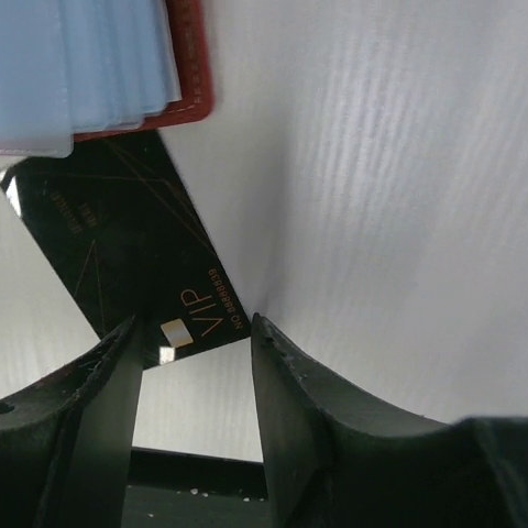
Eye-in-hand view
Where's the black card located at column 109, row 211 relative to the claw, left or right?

Left

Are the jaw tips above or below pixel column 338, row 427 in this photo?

Above

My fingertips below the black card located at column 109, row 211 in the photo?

Yes

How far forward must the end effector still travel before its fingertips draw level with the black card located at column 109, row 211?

2.0 centimetres

